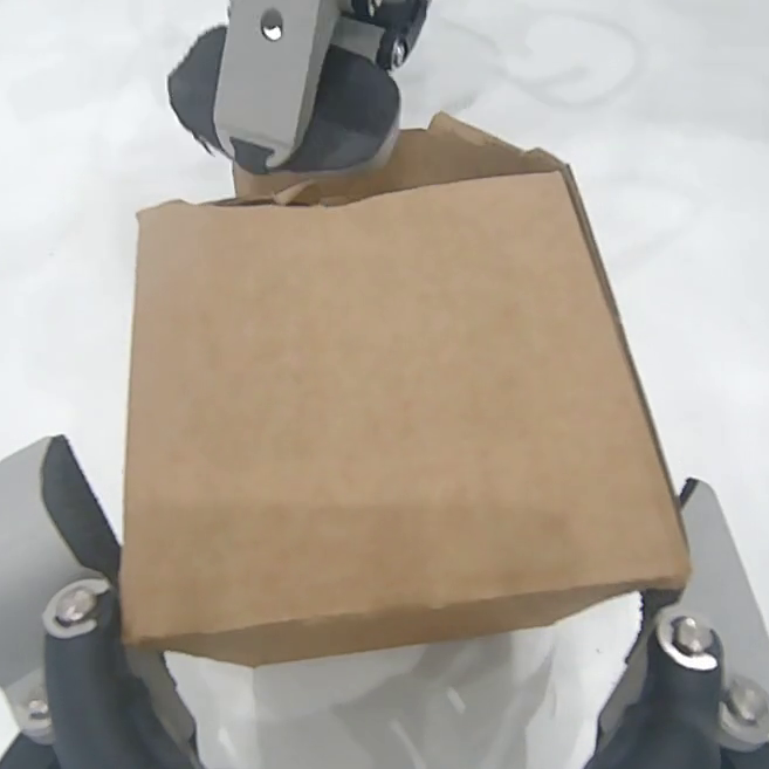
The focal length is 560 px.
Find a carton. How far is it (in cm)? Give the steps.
Location: (375, 393)
Endpoints: (126, 464), (624, 336)
Apparent size = √((624 − 126)² + (464 − 336)²) = 514 px
True size ≈ 8.1 cm
Distance from the camera = focal length × true size / apparent size = 560 × 8.1 / 514 = 8.8 cm
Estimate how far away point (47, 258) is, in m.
0.202
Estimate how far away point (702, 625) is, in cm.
8.1
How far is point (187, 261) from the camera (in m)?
0.097
